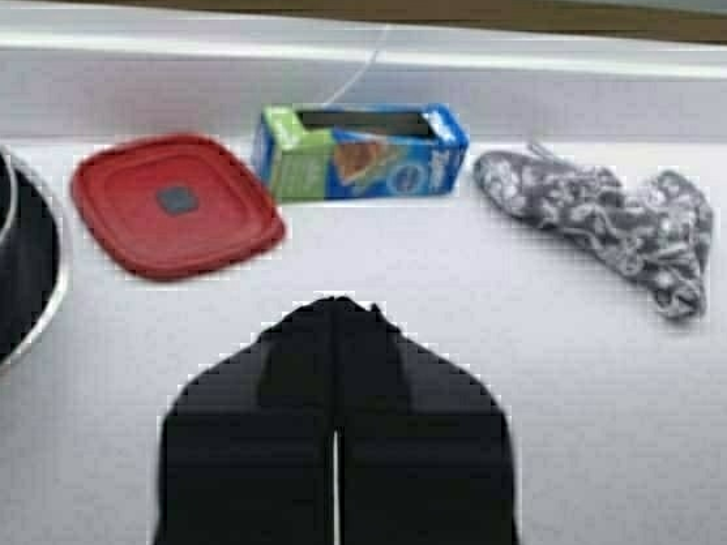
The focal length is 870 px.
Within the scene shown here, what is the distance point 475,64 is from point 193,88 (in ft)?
0.873

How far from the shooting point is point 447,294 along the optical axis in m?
0.737

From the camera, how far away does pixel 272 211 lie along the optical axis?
0.732 meters

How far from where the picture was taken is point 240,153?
786mm

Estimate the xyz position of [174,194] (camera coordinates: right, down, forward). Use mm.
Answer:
(-158, -65, 720)

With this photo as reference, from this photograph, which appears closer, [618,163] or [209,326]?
[209,326]

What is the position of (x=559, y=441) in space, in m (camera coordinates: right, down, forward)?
(0.149, 0.129, 0.657)

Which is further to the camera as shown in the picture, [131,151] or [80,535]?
[131,151]

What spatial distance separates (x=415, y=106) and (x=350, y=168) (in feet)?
0.312

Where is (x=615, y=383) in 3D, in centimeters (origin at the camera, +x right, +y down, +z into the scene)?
(20.7, 9.2, 71.3)

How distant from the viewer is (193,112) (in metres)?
0.761

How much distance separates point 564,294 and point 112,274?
0.389 meters

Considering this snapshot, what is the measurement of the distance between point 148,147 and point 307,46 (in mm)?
165

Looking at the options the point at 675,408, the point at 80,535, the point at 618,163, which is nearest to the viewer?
the point at 80,535

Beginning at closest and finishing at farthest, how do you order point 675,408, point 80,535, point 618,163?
point 80,535 → point 675,408 → point 618,163

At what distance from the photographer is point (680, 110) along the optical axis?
964 mm

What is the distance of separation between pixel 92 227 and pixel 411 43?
13.12 inches

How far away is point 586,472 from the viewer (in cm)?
64.3

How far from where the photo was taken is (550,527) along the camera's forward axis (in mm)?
602

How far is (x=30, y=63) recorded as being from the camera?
2.228ft

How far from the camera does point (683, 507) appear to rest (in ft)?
2.110

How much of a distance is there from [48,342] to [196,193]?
189 mm
